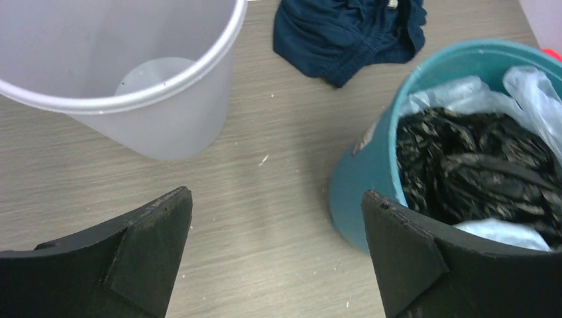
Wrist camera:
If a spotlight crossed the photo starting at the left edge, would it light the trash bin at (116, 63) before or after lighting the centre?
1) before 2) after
1
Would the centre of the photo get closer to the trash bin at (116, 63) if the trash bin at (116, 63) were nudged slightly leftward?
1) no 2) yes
1
